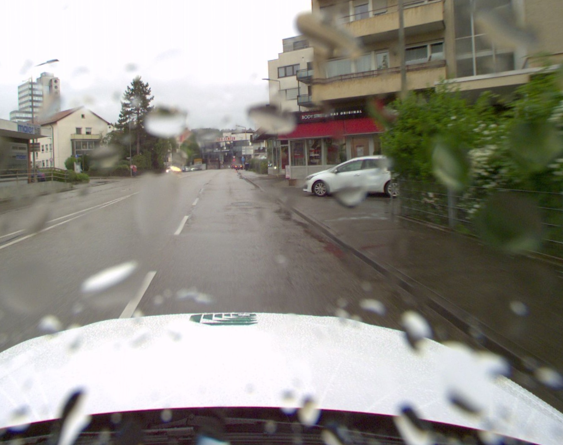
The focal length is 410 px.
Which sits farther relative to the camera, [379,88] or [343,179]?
[379,88]

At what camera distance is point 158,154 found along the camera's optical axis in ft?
228

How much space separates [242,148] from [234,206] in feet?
210

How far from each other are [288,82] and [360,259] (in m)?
46.3

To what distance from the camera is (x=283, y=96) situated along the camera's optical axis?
49880 mm

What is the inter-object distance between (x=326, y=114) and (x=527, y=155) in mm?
14899

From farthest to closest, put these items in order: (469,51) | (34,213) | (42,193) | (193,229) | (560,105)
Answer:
(42,193)
(469,51)
(34,213)
(193,229)
(560,105)

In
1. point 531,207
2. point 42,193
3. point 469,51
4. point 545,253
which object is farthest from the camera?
point 42,193

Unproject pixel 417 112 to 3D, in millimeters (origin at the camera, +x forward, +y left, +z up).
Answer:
(9332, -2910, 2431)

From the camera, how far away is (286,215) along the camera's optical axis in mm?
11592

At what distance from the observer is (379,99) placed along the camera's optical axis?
65.6ft

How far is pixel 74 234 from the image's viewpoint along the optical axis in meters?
8.42

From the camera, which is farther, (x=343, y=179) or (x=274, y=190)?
(x=274, y=190)

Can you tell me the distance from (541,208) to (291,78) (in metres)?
46.2

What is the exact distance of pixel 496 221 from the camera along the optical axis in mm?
7241

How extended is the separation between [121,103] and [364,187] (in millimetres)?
60395

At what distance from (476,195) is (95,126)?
6916cm

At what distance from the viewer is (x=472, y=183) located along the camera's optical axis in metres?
7.47

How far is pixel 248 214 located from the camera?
1169 cm

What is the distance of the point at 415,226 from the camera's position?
8.67 metres

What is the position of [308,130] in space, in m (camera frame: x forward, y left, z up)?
(20.94, -1.24, 4.64)

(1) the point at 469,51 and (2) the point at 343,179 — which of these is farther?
(1) the point at 469,51

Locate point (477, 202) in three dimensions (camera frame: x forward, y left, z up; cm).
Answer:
(746, -317, 38)
